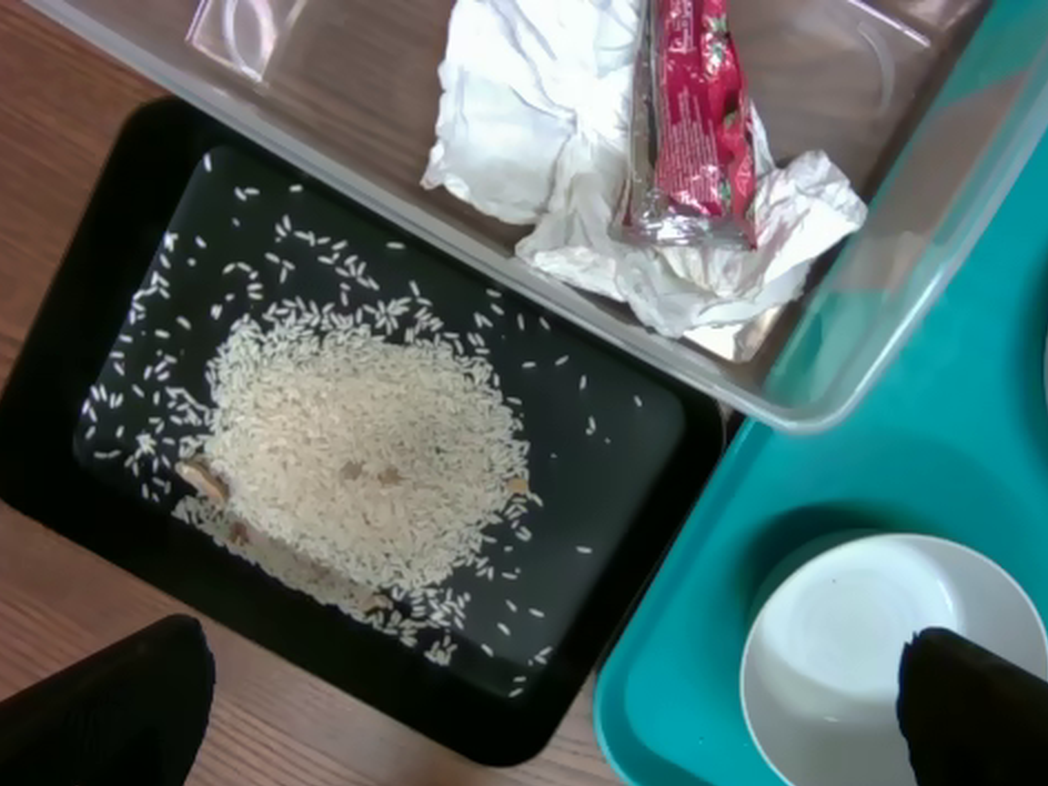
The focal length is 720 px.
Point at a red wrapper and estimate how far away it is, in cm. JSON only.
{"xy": [687, 203], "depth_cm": 25.7}
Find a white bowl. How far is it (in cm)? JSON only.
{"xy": [895, 585], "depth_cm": 32.2}
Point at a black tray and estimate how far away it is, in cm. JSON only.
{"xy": [47, 476], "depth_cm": 32.7}
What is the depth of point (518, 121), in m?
0.295
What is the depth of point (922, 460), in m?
0.317
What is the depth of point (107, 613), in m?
0.348
